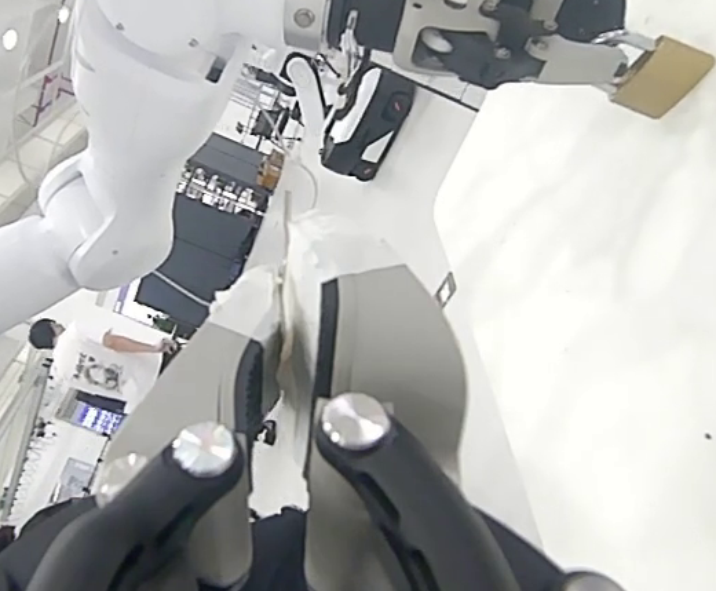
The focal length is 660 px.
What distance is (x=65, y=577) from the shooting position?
6.6 centimetres

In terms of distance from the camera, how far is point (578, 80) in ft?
1.234

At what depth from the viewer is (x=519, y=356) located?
1.519ft

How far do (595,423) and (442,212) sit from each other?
1.156 feet

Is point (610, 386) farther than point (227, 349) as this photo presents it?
Yes

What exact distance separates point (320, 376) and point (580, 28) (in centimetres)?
32.8

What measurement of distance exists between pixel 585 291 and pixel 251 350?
34.7 centimetres

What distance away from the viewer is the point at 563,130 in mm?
508

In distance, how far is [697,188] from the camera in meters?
0.352

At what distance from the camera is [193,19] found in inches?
13.70

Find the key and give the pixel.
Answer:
[302,360]

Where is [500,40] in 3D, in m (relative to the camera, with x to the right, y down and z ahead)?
(0.076, -0.133, 0.350)

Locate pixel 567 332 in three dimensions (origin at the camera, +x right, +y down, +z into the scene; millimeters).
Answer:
(127, 20, 419)

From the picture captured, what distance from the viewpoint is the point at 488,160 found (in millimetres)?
622

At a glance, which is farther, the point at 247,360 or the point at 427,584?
the point at 247,360

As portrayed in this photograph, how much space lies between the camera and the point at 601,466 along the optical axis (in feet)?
1.165

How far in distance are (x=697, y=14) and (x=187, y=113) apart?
0.303m
